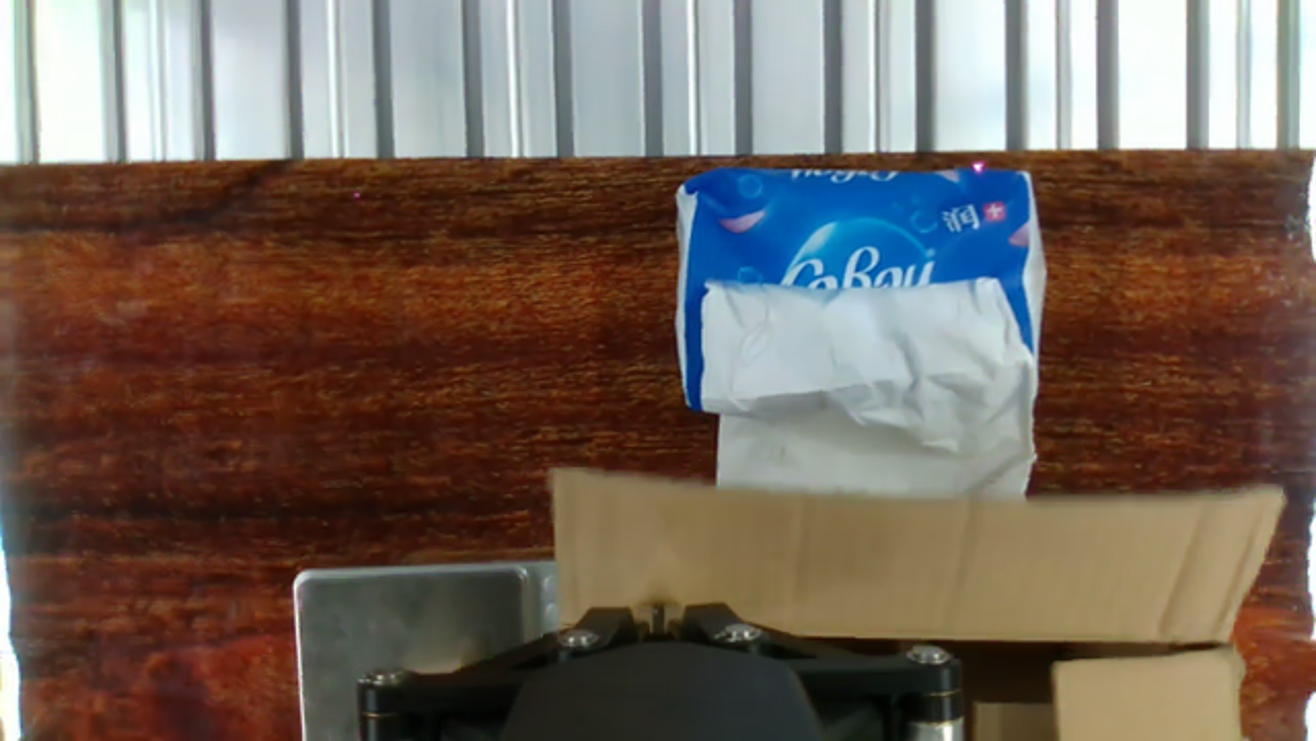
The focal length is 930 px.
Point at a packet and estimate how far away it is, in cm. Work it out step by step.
Position in the image: (860, 289)
Endpoints: (677, 332), (1039, 332)
Size in pixels = 1039 − 677 = 362 px
Physical size ≈ 14.5 cm
Depth = focal length × physical size ÷ size in pixels = 930 × 14.5 ÷ 362 = 37.3 cm
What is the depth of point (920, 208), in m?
0.371
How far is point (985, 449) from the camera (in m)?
0.399
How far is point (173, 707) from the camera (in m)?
0.433
